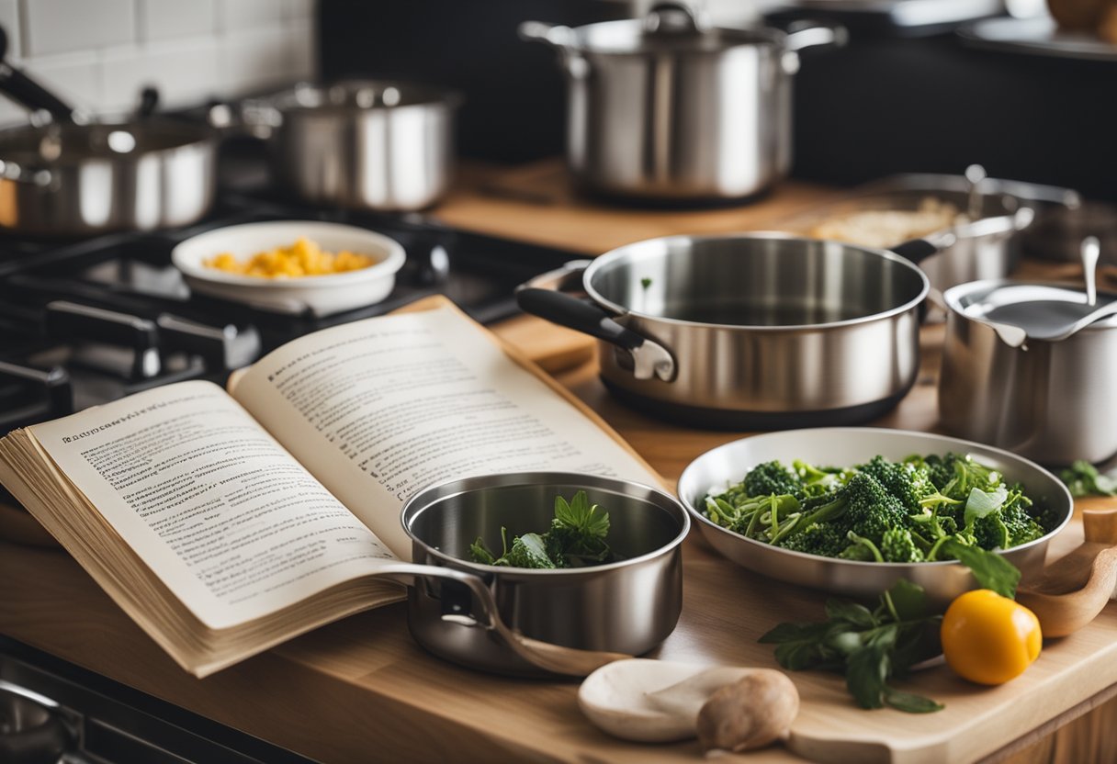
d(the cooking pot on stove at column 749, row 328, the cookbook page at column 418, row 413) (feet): 0.7
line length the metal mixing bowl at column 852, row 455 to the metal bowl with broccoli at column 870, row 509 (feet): 0.5
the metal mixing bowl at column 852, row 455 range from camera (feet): 4.6
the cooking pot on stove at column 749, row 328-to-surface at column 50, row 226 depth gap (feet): 1.5
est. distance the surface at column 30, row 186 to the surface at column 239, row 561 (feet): 2.4
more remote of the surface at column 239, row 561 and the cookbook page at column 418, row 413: cookbook page at column 418, row 413
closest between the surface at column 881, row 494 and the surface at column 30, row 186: surface at column 881, row 494
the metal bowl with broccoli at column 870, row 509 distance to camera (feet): 4.1
